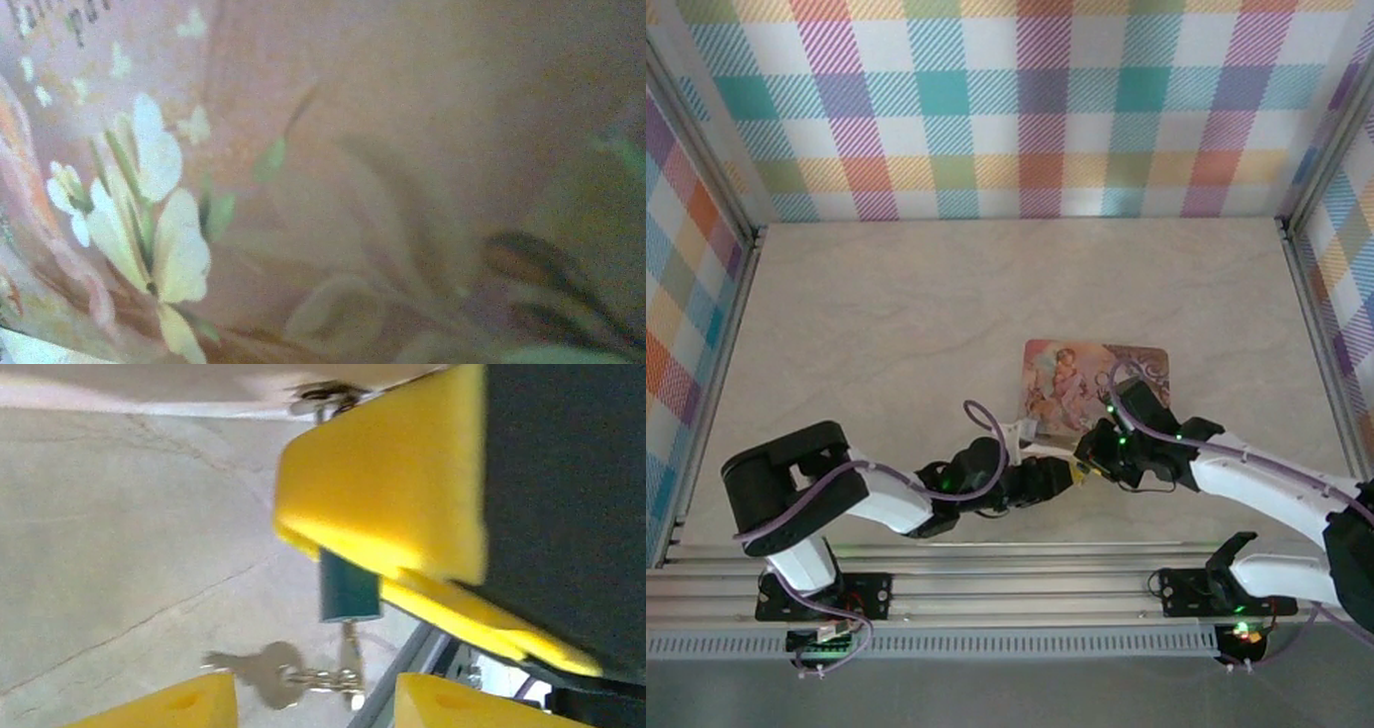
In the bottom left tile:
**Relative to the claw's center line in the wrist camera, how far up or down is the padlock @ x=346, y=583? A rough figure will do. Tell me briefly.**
Around 14 millimetres up, I think.

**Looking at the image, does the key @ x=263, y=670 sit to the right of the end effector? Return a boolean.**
False

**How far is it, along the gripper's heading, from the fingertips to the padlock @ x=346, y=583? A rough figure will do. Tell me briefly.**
Approx. 16 millimetres.

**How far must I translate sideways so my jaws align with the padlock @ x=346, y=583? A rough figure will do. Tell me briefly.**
Something like 6 millimetres to the right.

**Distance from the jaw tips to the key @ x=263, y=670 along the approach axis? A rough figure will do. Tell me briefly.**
72 millimetres ahead.

